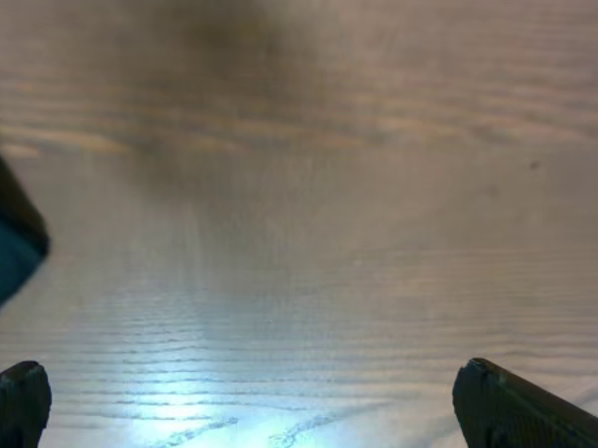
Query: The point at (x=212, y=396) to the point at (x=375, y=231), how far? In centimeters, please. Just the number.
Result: 16
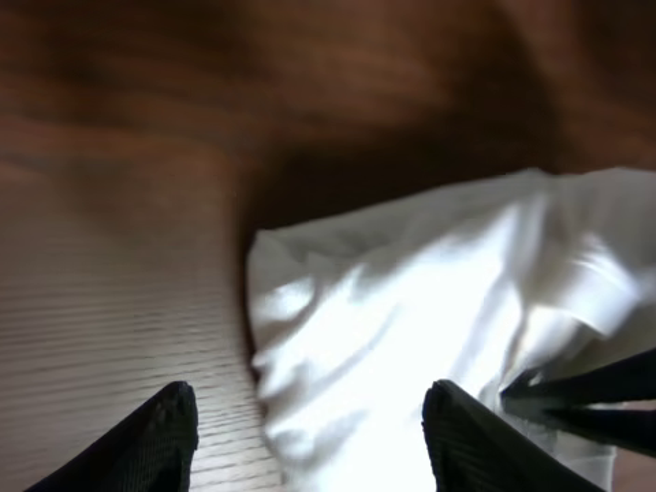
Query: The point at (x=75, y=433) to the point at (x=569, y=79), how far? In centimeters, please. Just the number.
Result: 31
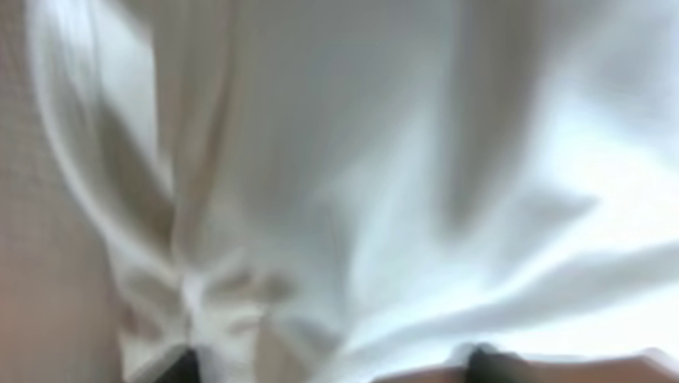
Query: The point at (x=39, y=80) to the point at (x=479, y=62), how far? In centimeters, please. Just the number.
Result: 10
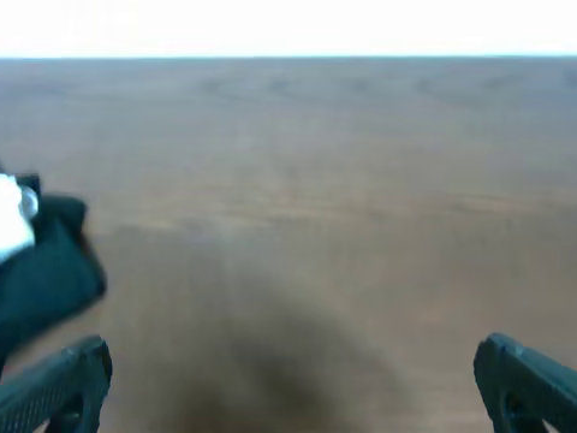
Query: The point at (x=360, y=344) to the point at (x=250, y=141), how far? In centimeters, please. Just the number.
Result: 25
